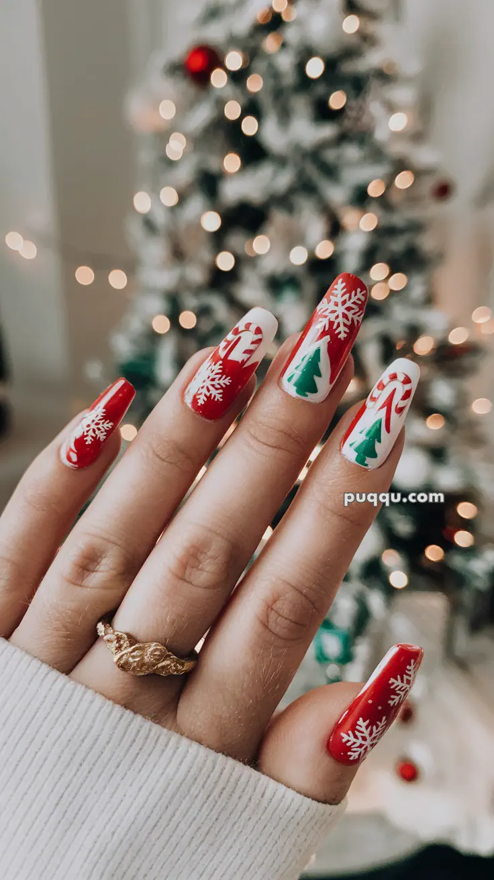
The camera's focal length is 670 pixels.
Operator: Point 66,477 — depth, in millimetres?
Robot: 144
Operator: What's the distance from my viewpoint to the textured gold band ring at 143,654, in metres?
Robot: 0.123
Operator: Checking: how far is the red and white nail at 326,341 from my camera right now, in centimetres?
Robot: 13.5
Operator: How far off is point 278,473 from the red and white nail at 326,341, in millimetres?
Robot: 29
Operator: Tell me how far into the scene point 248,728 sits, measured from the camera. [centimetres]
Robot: 12.8
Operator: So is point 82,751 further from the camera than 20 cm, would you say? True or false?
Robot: false
